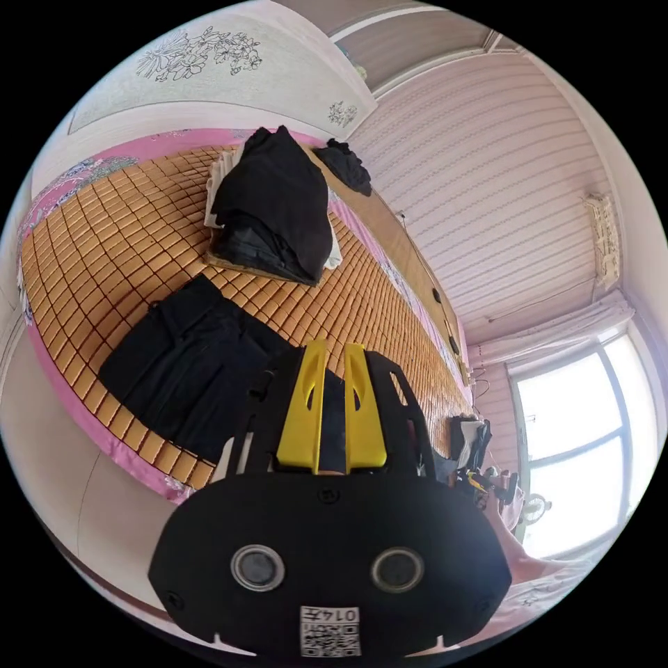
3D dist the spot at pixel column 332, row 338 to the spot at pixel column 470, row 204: 190.2 cm
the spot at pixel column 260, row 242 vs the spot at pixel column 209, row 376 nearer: the spot at pixel column 209, row 376
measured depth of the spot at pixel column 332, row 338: 46.6 cm
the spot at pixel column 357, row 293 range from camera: 60.8 cm
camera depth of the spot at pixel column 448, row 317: 164.4 cm
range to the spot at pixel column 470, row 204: 125.7 cm
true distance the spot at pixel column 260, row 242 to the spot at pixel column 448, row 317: 180.1 cm
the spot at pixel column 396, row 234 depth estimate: 128.3 cm
